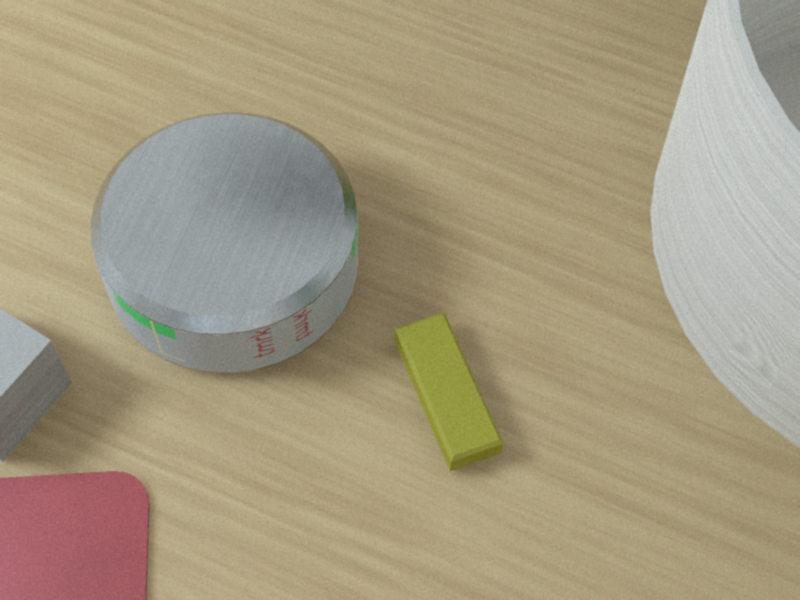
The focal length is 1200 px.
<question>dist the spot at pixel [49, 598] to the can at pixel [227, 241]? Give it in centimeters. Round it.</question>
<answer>roughly 12 cm</answer>
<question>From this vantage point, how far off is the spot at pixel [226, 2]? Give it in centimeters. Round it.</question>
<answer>roughly 47 cm</answer>
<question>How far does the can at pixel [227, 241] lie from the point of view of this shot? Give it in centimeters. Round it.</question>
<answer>roughly 38 cm</answer>
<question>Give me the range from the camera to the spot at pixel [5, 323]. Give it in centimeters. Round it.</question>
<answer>roughly 37 cm</answer>
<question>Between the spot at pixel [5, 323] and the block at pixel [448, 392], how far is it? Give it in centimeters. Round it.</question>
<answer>roughly 14 cm</answer>
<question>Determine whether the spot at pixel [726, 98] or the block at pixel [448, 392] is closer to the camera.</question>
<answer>the spot at pixel [726, 98]</answer>
